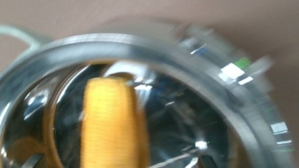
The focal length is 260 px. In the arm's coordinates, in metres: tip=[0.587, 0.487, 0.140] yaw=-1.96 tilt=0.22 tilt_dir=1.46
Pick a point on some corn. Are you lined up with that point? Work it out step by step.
Corn: at (110, 154)
Spot straight below the gripper: (128, 154)
Offset right in the image ≈ -0.011 m
Offset up in the image ≈ 0.002 m
Image right, in the arm's axes = (cos(yaw), sin(yaw)) = (cos(-1.96), sin(-1.96)) = (-0.379, -0.925)
Image up, in the arm's axes = (-sin(yaw), cos(yaw)) = (0.925, -0.379)
Move = offset right × image right + offset up × image up = -0.011 × (-0.379, -0.925) + 0.002 × (0.925, -0.379) = (0.006, 0.009) m
New position = tip + move = (0.587, 0.487) + (0.006, 0.009) = (0.593, 0.496) m
Distance to move = √(0.006² + 0.009²) = 0.011 m
Lined up (within 0.02 m)? 0.011 < 0.02, so yes
